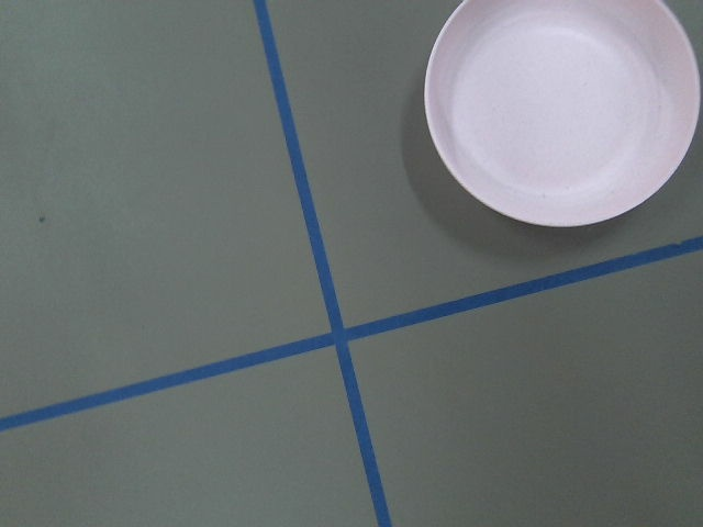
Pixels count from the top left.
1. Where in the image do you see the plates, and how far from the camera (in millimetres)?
(x=562, y=107), 400 millimeters
